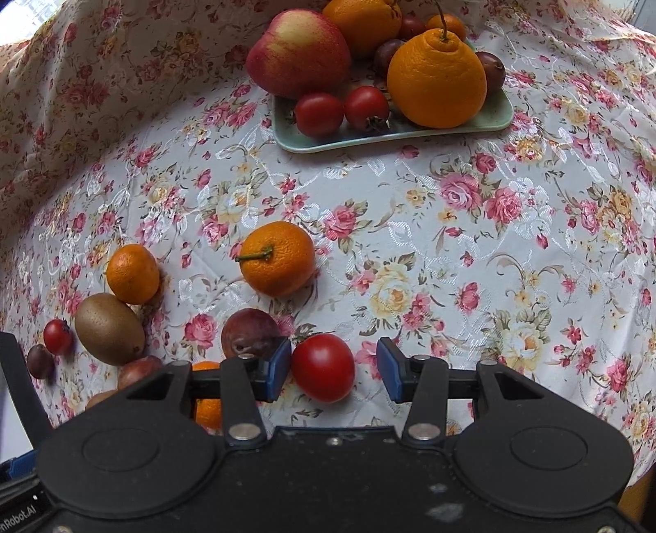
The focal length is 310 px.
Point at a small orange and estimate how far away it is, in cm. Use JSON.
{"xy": [133, 272], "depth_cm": 16.9}
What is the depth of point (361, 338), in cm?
16.9
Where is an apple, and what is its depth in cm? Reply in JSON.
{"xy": [301, 54], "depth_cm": 16.1}
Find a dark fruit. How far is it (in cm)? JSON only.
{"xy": [249, 332], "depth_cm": 13.3}
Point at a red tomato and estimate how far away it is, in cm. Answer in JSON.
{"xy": [322, 361], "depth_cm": 12.5}
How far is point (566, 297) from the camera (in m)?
0.15
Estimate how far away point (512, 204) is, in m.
0.17
